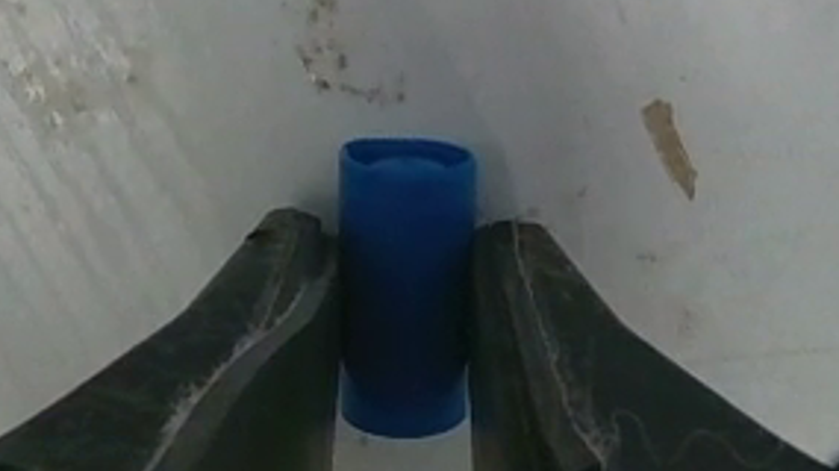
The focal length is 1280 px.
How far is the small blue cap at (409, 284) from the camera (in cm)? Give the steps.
Real size ≈ 3.3 cm
Endpoints: (409, 139), (409, 440)
Size in the image = 440 − 139 = 301 px
Distance from the camera = focal length × real size / size in the image = 1280 × 3.3 / 301 = 14.0 cm
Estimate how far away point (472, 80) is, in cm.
14.9
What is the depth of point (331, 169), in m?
0.150
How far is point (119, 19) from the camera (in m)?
0.146
